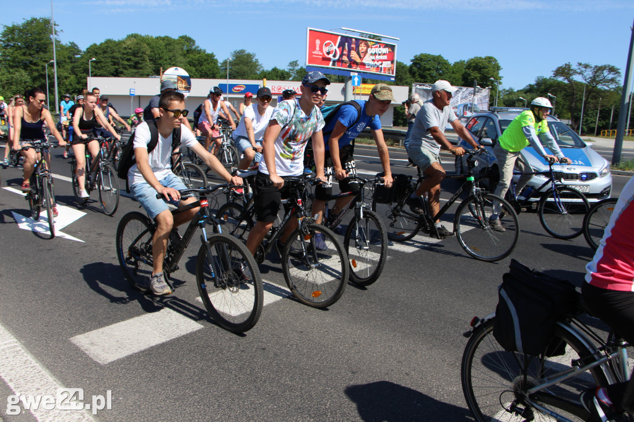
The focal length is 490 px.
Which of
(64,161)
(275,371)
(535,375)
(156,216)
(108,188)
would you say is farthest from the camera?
(64,161)

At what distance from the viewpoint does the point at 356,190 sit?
199 inches

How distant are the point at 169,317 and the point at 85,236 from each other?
3256mm

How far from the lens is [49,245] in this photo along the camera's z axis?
6.39 meters

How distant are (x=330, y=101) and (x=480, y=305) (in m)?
61.3

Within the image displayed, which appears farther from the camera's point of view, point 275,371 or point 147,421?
point 275,371

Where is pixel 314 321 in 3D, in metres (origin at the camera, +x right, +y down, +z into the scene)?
(-0.02, 0.95, 4.22)

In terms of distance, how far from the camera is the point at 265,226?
4.59m

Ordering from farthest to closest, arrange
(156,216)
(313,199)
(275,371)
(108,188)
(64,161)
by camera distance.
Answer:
1. (64,161)
2. (108,188)
3. (313,199)
4. (156,216)
5. (275,371)

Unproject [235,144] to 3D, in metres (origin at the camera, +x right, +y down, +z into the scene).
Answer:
(-1.43, -1.17, 8.62)

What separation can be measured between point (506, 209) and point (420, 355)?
2.75 m

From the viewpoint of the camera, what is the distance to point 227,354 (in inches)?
143

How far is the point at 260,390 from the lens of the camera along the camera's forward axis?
125 inches

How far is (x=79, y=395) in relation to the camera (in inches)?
122

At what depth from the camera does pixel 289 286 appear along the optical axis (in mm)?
4637

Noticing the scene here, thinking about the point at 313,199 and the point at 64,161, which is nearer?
the point at 313,199

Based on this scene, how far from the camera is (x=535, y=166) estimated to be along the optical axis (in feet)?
28.4

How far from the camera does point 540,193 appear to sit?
8.25 m

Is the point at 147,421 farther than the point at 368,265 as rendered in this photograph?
No

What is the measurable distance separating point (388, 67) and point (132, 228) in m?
36.6

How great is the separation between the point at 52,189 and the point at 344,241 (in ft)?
14.1

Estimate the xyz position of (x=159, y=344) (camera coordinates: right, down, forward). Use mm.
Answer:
(-1212, 1026, 3787)

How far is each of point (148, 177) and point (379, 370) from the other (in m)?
2.37
